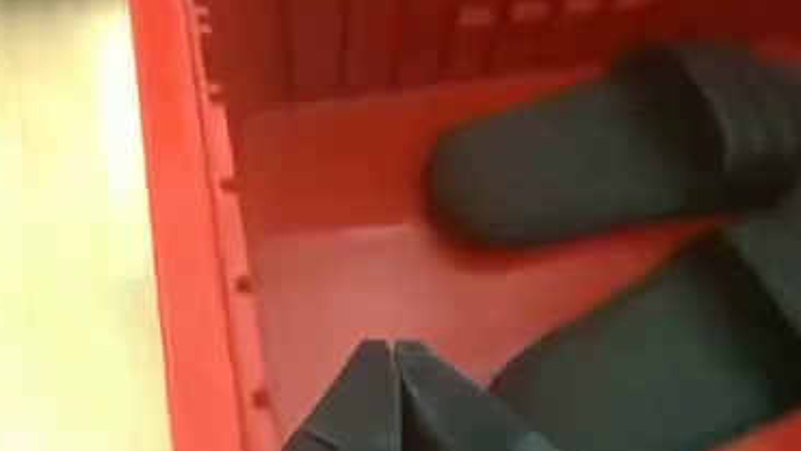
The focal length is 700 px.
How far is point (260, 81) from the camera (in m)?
0.414
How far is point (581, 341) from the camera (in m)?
0.370
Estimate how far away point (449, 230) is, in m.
0.419
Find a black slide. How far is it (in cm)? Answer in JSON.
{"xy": [706, 126], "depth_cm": 39.0}
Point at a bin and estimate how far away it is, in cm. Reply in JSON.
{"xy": [364, 7], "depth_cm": 38.2}
